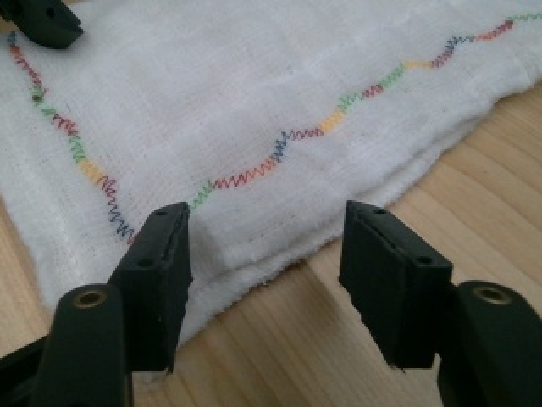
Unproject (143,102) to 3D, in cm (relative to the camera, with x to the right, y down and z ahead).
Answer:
(-4.8, -3.8, 13.3)

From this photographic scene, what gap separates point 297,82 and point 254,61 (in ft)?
0.06

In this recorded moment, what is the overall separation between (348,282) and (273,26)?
0.11 metres

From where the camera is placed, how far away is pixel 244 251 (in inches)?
4.54

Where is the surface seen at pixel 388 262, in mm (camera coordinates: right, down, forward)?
(23, 12, 75)

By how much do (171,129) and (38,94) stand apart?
56 mm

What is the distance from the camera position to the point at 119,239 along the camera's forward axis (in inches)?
3.86

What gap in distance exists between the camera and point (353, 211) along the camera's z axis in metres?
0.09

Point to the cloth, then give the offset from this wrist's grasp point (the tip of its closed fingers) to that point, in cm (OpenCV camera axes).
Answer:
(249,119), offset (-0.5, -3.7, 1.9)

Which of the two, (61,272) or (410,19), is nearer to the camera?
(61,272)

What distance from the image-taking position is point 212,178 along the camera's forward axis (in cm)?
12.3

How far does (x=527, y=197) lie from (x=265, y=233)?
0.330 ft

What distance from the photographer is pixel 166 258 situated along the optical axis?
69mm

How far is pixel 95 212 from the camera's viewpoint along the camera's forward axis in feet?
0.38

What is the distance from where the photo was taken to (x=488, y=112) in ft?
0.53

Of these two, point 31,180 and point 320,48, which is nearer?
point 31,180

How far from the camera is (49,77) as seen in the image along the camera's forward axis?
136 millimetres
